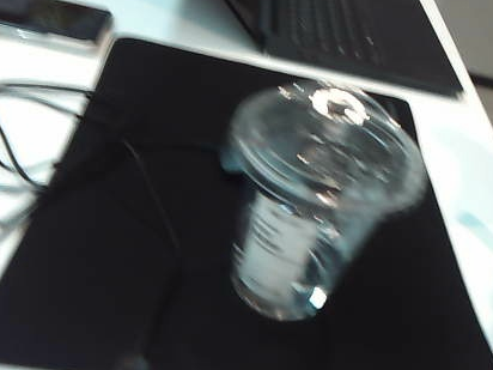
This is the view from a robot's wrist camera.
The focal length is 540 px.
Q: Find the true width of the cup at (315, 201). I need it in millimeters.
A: 116 millimeters
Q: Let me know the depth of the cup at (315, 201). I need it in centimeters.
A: 23.1 centimeters
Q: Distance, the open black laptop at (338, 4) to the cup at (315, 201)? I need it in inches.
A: 19.9 inches
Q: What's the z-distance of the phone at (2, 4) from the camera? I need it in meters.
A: 0.463 meters
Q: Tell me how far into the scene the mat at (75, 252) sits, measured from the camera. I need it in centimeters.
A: 30.4 centimeters
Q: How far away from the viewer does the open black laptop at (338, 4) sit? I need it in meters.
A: 0.657 meters
